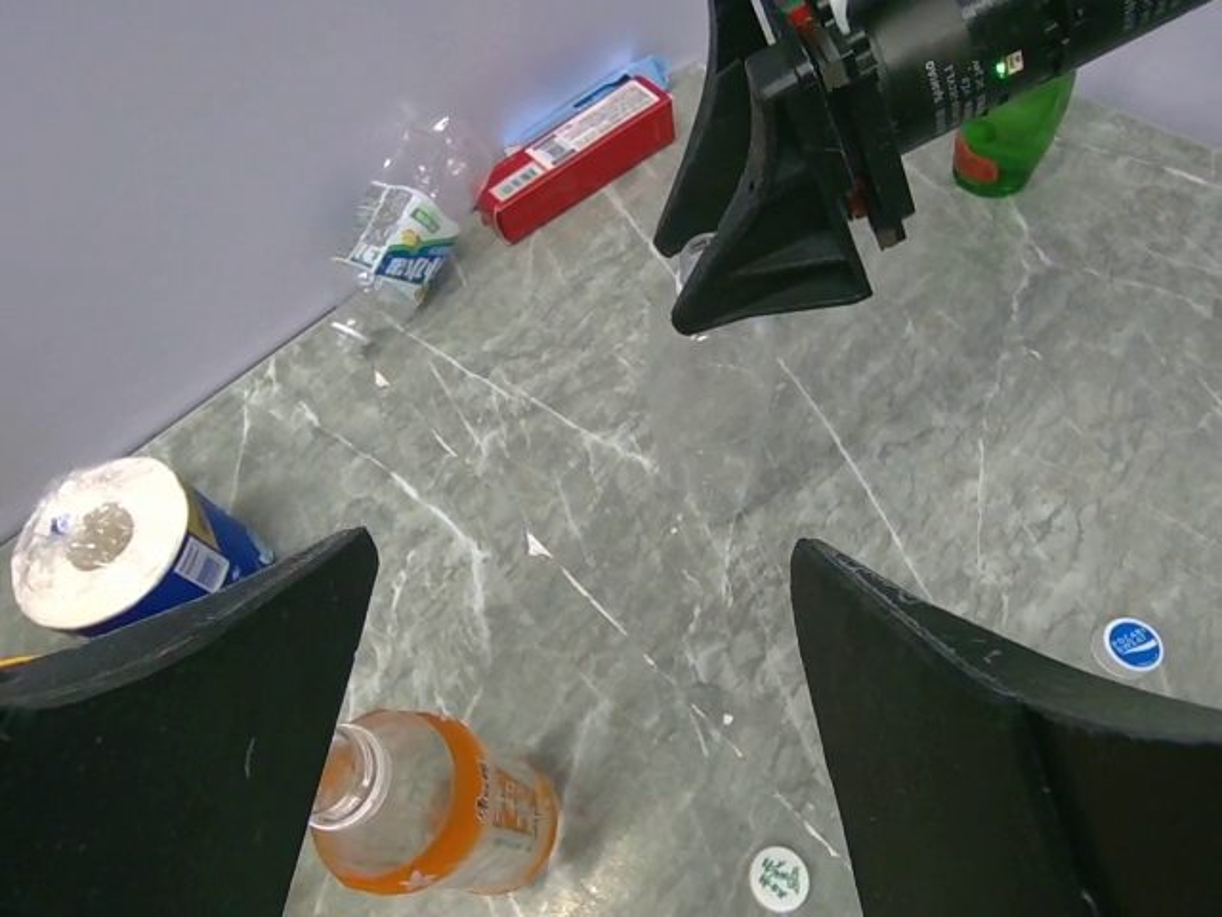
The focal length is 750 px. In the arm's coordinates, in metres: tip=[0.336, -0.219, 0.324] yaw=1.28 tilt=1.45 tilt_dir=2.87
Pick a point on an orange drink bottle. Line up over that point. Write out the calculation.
Orange drink bottle: at (432, 833)
Going straight down, the gripper lands at: (675, 796)
Error right in the picture ~ -0.070 m
Error up in the picture ~ -0.038 m
Picture right, in the arm's axes = (cos(yaw), sin(yaw)) = (cos(1.28), sin(1.28)) = (0.287, 0.958)
Picture up, in the arm's axes = (-sin(yaw), cos(yaw)) = (-0.958, 0.287)
Move = error right * picture right + error up * picture up = -0.070 * (0.287, 0.958) + (-0.038) * (-0.958, 0.287) = (0.016, -0.078) m
Goal = tip + move = (0.336, -0.219) + (0.016, -0.078) = (0.352, -0.297) m
Distance to move = sqrt(0.016**2 + (-0.078)**2) = 0.080 m
Lined up to begin with (within 0.02 m)? 0.080 >= 0.02, so no
